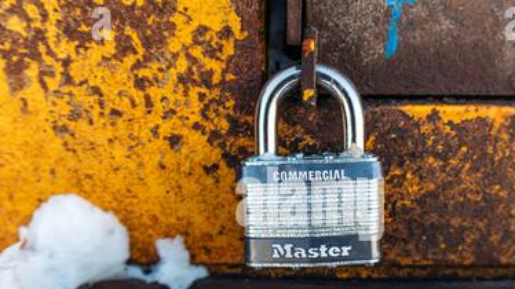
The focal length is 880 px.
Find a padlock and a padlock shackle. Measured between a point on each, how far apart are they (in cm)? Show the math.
Padlock: at (311, 189), depth ~ 32.3 cm
Padlock shackle: at (325, 83), depth ~ 33.1 cm
Gap across the image ~ 4.0 cm
Depth gap = 33.1 - 32.3 = 0.8 cm
Straight-line distance = sqrt(gap across the image**2 + depth gap**2) = sqrt(4.0**2 + 0.8**2) = 4.1 cm
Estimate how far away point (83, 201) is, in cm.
37.5
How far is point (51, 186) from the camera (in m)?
0.371
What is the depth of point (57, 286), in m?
0.377
